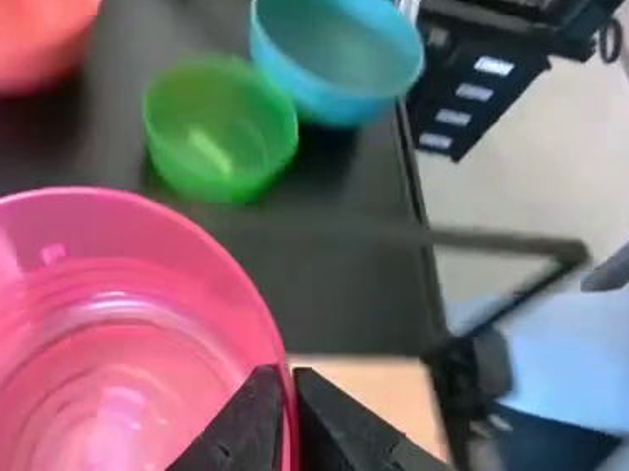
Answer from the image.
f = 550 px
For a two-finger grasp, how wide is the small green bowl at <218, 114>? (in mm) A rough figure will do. ~116 millimeters
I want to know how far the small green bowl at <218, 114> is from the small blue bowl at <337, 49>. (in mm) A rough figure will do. ~136 millimeters
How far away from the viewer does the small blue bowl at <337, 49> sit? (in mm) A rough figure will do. ~495 millimeters
